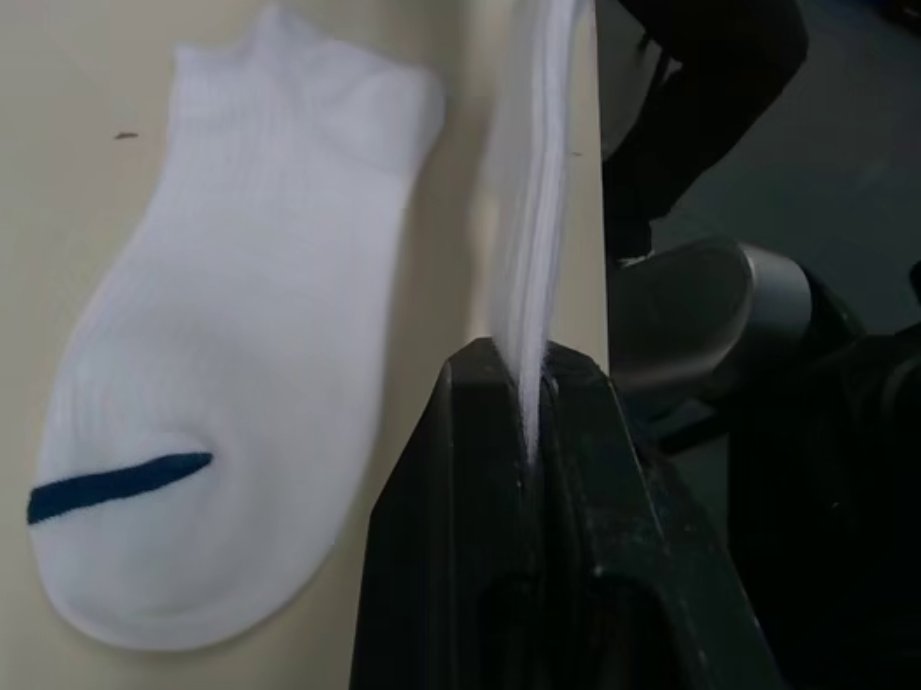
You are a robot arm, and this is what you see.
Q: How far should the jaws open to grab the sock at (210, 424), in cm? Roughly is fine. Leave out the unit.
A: 8
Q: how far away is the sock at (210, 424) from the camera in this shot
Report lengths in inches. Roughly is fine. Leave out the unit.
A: 7
